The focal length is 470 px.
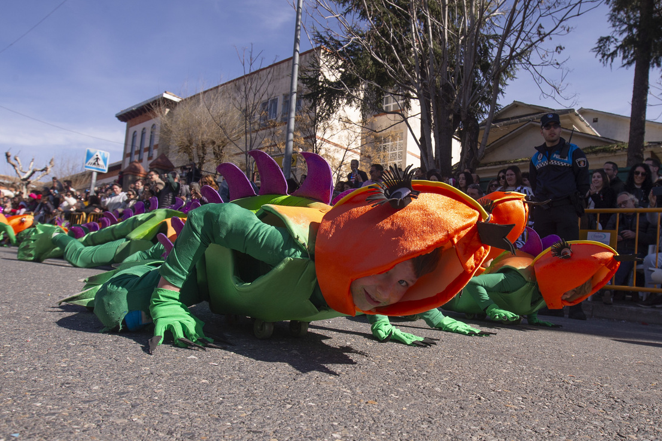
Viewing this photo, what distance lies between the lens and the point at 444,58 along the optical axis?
8404 mm

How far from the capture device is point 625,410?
69.5 inches

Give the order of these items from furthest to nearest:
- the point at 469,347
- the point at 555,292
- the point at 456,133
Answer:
the point at 456,133 > the point at 555,292 > the point at 469,347

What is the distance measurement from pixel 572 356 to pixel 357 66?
10.1m

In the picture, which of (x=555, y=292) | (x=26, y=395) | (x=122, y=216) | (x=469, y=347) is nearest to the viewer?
(x=26, y=395)

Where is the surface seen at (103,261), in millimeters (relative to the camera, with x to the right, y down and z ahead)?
(-2743, 491, 5609)

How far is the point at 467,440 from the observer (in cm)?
135

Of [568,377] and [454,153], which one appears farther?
[454,153]

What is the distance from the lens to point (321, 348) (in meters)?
2.30

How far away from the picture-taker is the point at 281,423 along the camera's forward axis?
1.34 m

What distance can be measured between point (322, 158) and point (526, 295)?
2621 millimetres

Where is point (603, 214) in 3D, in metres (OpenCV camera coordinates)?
(3.55, -0.08, 6.17)

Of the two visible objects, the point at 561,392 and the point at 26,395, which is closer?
the point at 26,395

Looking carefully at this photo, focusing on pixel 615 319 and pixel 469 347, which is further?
pixel 615 319

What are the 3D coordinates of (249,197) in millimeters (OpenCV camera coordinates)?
(-443, -126, 2532)

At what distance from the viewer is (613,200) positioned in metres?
6.23

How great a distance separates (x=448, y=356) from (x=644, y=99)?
10.4 meters

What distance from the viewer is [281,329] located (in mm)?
2657

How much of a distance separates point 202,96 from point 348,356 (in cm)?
1946

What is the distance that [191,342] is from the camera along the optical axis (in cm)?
203

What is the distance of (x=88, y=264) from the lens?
5.72m

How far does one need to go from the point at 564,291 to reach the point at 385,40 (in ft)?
20.8

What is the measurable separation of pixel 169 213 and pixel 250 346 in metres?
3.62
